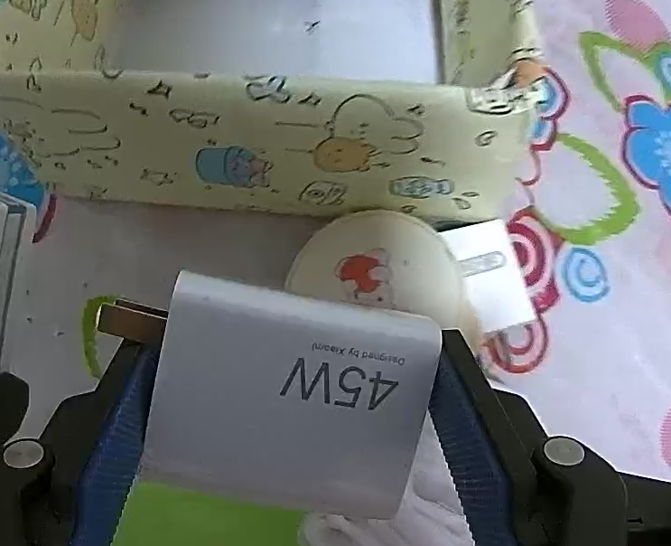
Prompt: Pixel (363, 106) — depth?
Options: 7.4 cm | 15.9 cm
Response: 15.9 cm

Prompt: What's the depth to pixel (44, 471)?
Options: 7.2 cm | 11.3 cm
Response: 7.2 cm

Prompt: In terms of distance from the camera, by what margin does pixel (79, 29) exceed pixel (391, 130)?
Options: 4.5 cm | 3.0 cm | 1.9 cm
Response: 4.5 cm

Prompt: Pixel (64, 521) — depth?
Options: 53.8 cm | 26.8 cm | 13.4 cm | 6.7 cm
Response: 6.7 cm

